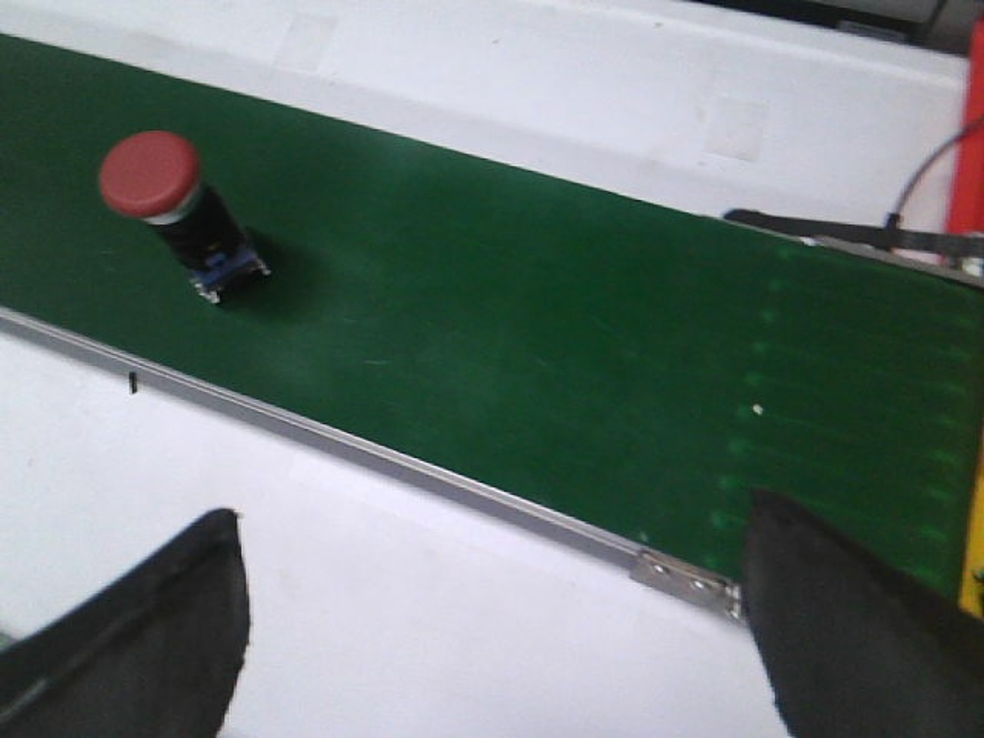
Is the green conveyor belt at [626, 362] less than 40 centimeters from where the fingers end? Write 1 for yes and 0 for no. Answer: 1
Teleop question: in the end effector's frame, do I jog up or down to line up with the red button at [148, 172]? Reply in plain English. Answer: In the gripper's own frame, the vertical direction toward the red button at [148, 172] is up.
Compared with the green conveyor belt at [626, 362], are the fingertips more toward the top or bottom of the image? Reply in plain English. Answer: The fingertips are nearer the bottom of the image than the green conveyor belt at [626, 362].
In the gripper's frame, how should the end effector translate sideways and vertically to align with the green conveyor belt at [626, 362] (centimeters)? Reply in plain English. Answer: In the gripper's own frame, pointing the fingers straight at the green conveyor belt at [626, 362] calls for a shift of 5.4 centimeters right and 4.5 centimeters down.
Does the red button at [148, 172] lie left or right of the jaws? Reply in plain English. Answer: Relative to my fingers, the red button at [148, 172] is on my left.
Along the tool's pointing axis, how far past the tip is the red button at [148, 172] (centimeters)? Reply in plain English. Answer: Along the tool axis, the red button at [148, 172] sits beyond the tool tip by 17.4 centimeters.
